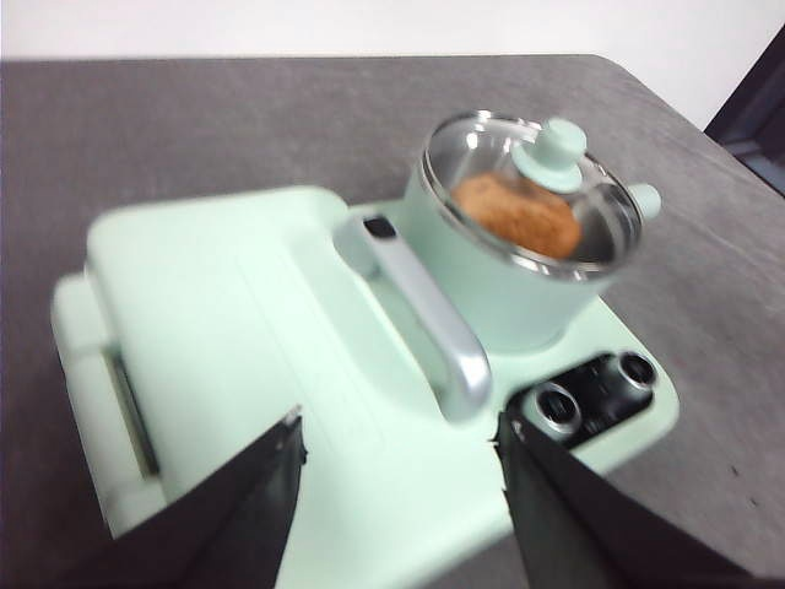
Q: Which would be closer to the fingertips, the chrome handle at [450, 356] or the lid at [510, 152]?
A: The chrome handle.
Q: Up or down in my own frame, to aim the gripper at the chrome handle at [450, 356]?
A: Down.
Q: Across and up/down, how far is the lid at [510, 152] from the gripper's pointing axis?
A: 70 mm right, 32 mm up.
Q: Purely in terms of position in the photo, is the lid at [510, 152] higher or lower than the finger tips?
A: Higher.
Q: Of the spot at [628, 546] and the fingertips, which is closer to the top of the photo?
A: The fingertips.
